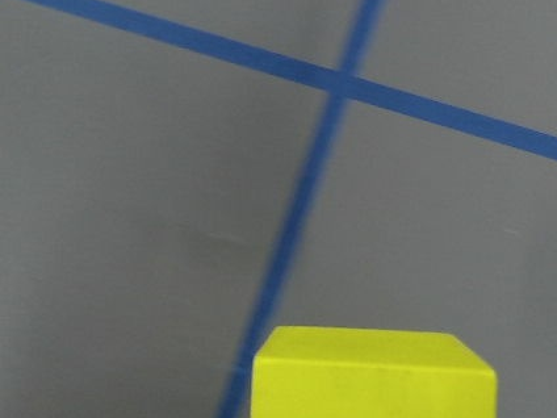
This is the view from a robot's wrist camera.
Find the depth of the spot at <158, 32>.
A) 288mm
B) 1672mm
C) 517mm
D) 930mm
A) 288mm
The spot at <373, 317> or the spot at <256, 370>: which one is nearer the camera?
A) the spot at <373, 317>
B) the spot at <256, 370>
B) the spot at <256, 370>
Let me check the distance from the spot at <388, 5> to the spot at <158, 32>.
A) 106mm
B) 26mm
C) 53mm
A) 106mm
